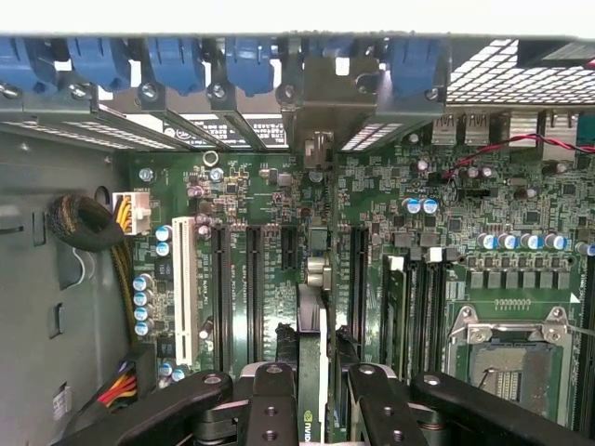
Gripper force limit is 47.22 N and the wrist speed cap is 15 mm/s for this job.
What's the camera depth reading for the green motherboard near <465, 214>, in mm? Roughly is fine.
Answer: 216
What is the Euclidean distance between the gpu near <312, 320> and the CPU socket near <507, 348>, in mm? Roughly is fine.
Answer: 152
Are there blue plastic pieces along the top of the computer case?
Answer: Yes, several.
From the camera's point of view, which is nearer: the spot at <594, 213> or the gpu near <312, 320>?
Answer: gpu near <312, 320>
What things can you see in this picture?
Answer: A green motherboard, expansion slots, a card held in a black gripper, blue latches, cables, a CPU socket and a metal case.
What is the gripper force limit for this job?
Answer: The gripper force limit is 47.22 N.
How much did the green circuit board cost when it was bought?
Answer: The photo doesn't show what the board cost, so I can't tell.
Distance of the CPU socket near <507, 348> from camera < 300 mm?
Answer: yes
